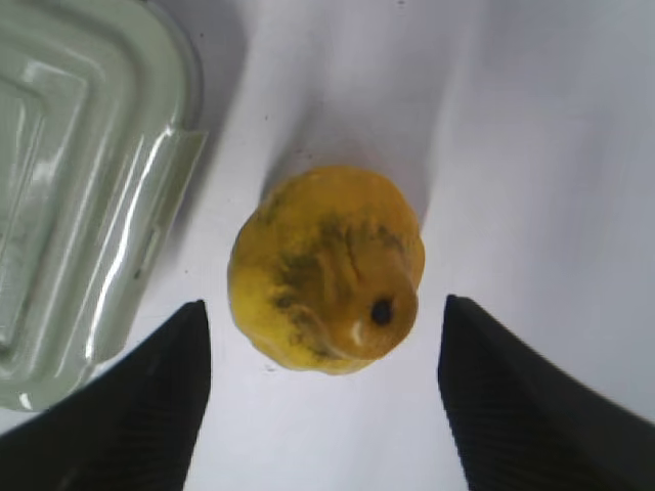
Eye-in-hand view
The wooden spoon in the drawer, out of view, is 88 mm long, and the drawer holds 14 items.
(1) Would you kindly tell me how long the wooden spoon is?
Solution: 88 mm
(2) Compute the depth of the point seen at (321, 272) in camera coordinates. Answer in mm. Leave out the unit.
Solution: 134
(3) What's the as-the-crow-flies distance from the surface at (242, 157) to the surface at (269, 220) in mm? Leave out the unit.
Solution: 57
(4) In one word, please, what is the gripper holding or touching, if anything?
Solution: Nothing
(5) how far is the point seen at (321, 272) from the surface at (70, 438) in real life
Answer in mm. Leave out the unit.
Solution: 75
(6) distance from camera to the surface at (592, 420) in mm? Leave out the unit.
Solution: 72
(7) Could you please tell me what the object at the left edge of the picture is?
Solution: A green plastic container or lid
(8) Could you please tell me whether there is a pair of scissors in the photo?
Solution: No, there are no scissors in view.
